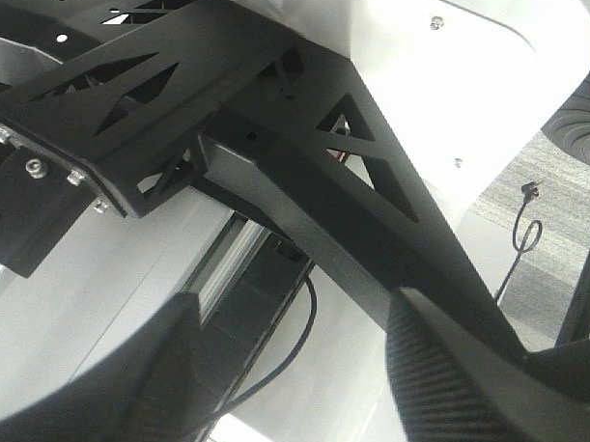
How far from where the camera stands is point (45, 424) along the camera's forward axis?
6.6 centimetres

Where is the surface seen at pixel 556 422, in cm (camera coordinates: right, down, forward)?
(3.6, 2.7, 6.8)

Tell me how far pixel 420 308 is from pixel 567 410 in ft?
0.122

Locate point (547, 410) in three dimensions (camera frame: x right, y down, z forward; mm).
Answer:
(36, 27, 71)

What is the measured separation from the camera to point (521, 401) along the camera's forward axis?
0.074 m

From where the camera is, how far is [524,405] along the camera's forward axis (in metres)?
0.072

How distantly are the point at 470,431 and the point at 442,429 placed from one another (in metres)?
0.014

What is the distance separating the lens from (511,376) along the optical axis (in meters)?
0.081

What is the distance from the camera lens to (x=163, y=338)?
0.094 metres

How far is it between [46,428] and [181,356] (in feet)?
0.139

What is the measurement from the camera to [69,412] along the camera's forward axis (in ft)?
0.227

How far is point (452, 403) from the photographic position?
0.085 metres

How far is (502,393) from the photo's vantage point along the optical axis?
0.076 m

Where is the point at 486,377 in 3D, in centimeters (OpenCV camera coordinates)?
(3.1, 2.5, 8.1)

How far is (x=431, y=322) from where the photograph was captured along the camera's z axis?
9.9 cm
